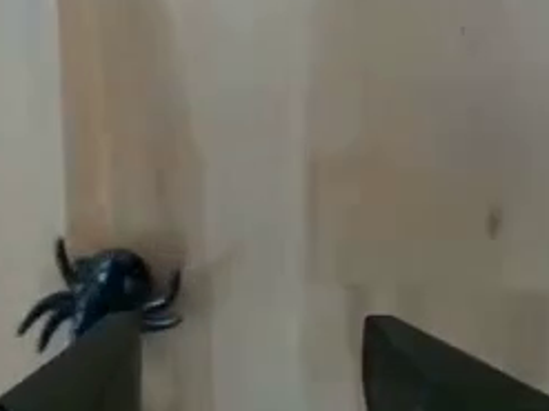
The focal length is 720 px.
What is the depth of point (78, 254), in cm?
14.4
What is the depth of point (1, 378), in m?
0.15
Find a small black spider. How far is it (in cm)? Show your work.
Position in the image: (110, 278)
Edge pixels: (49, 295), (178, 317)
Apparent size = sqrt((178 - 49)^2 + (317 - 295)^2) = 131 px
Physical size ≈ 2.7 cm
Depth = focal length * physical size / apparent size = 720 * 2.7 / 131 = 14.8 cm
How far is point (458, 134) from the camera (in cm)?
12.5
